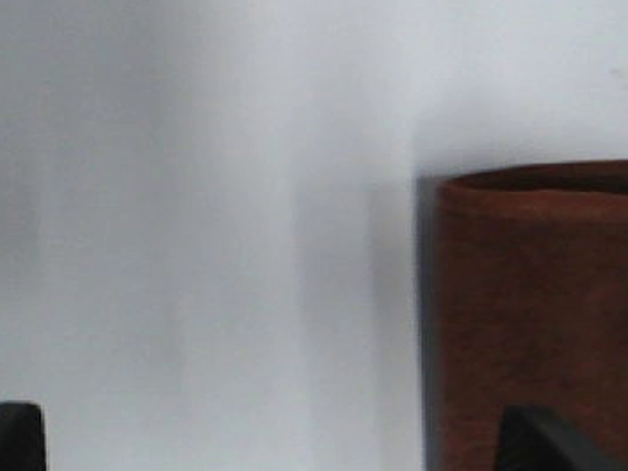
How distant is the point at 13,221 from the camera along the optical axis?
0.547 ft

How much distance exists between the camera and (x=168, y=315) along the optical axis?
0.18 metres

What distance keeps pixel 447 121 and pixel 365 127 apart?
0.02 meters

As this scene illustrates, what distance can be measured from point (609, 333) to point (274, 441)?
0.09 meters

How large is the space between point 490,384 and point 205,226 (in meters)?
0.08

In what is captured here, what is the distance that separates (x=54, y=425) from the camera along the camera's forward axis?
0.17 meters

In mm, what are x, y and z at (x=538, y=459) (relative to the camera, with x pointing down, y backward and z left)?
(27, -106, -26)

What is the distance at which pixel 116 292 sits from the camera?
0.17m

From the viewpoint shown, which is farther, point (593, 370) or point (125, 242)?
point (593, 370)

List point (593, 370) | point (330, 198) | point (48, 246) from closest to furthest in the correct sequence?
point (48, 246)
point (330, 198)
point (593, 370)

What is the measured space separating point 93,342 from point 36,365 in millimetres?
12

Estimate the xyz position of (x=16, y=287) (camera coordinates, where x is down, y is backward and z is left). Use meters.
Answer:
(0.010, -0.167, 0.057)

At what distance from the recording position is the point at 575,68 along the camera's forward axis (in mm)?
217

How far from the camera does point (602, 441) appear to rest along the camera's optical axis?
0.726 ft

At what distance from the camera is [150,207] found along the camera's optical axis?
0.18 m

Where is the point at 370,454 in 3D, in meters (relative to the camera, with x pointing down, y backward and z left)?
(0.050, -0.200, -0.013)

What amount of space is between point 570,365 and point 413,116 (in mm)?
72

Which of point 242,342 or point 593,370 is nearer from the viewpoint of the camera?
point 242,342

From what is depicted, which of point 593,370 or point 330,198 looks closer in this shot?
point 330,198

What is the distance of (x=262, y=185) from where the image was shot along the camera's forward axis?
0.611 feet

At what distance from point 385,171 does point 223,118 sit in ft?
0.13

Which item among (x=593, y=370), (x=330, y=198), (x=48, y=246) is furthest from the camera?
(x=593, y=370)

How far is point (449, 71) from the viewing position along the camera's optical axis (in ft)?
0.67
